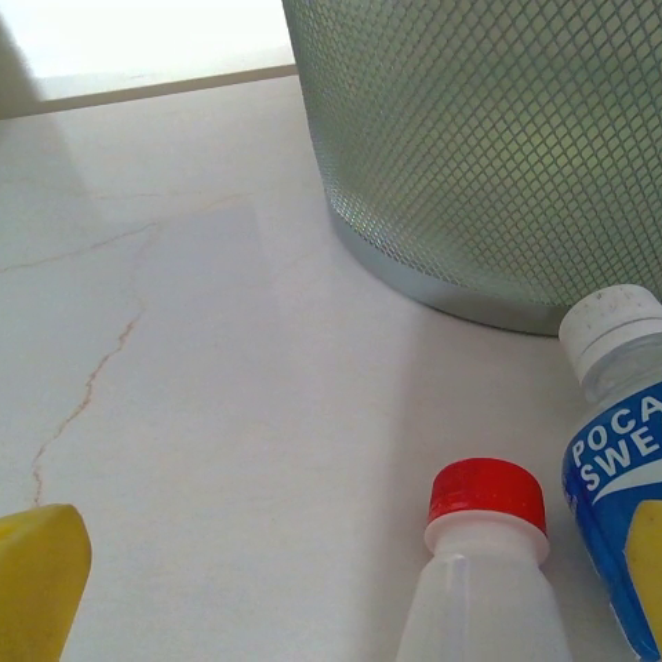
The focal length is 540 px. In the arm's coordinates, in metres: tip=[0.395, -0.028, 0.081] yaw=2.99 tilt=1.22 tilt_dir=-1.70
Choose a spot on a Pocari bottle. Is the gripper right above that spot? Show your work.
Pocari bottle: at (657, 442)
Spot straight below the gripper: (373, 636)
Offset right in the image ≈ 0.061 m
Offset up in the image ≈ 0.018 m
Image right, in the arm's axes = (cos(yaw), sin(yaw)) = (cos(2.99), sin(2.99)) = (-0.989, 0.151)
Image up, in the arm's axes = (-sin(yaw), cos(yaw)) = (-0.151, -0.989)
Move = offset right × image right + offset up × image up = 0.061 × (-0.989, 0.151) + 0.018 × (-0.151, -0.989) = (-0.063, -0.009) m
New position = tip + move = (0.395, -0.028) + (-0.063, -0.009) = (0.332, -0.037) m
Length of the move = √((-0.063)² + (-0.009)²) = 0.064 m
Lined up (within 0.02 m)? 0.064 ≥ 0.02, so no
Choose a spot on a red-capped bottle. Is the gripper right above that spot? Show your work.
Red-capped bottle: at (484, 552)
Spot straight below the gripper: (373, 636)
Offset right in the image ≈ 0.028 m
Offset up in the image ≈ 0.009 m
Image right, in the arm's axes = (cos(yaw), sin(yaw)) = (cos(2.99), sin(2.99)) = (-0.989, 0.151)
Image up, in the arm's axes = (-sin(yaw), cos(yaw)) = (-0.151, -0.989)
Move = offset right × image right + offset up × image up = 0.028 × (-0.989, 0.151) + 0.009 × (-0.151, -0.989) = (-0.029, -0.005) m
New position = tip + move = (0.395, -0.028) + (-0.029, -0.005) = (0.366, -0.033) m
Length of the move = √((-0.029)² + (-0.005)²) = 0.029 m
Lined up (within 0.02 m)? 0.029 ≥ 0.02, so no
